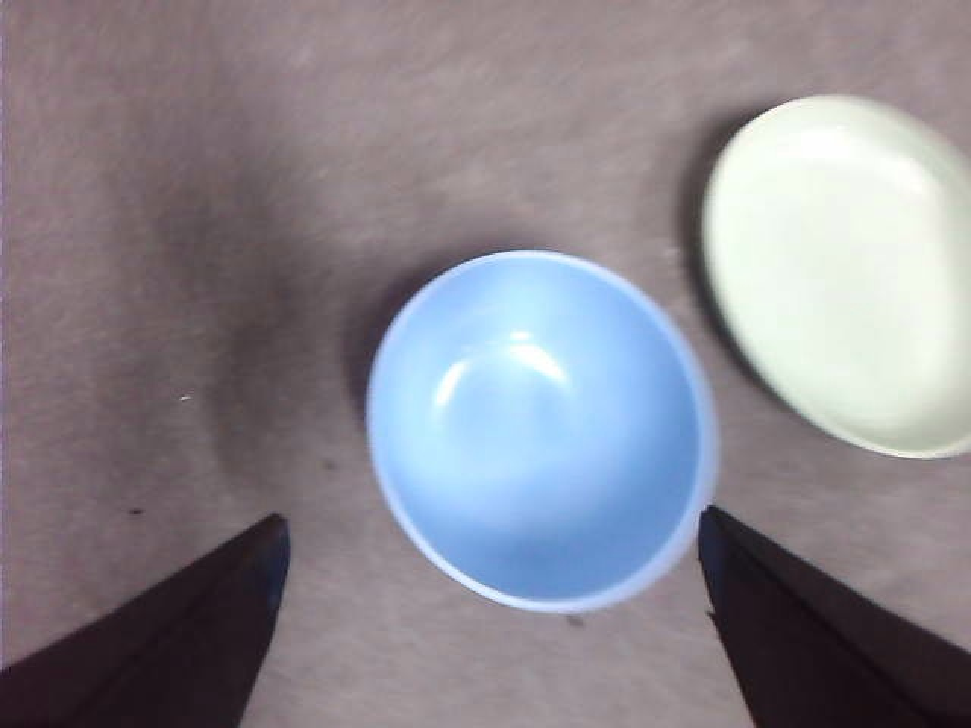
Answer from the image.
Determine the left-right offset of the blue bowl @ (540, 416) from the fingertips. Use a full sentence.
The left-right offset of the blue bowl with respect to the end effector is 1.9 centimeters to the right.
Ignoring left-right and up-down, how far ahead of the fingers along the gripper's axis is the blue bowl? Use a full sentence.
Along where the gripper points, the separation between its tips and the blue bowl is 17.9 centimeters.
